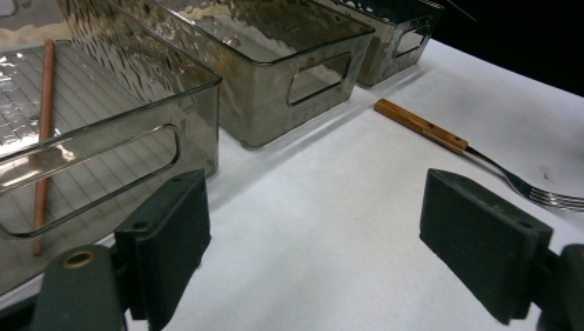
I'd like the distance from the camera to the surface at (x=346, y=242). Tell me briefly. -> Maybe 19.8 centimetres.
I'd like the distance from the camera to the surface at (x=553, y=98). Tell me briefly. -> Maybe 43.6 centimetres.
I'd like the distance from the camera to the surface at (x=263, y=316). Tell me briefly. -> Maybe 15.5 centimetres.
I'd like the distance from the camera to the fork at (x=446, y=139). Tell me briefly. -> Maybe 28.8 centimetres.
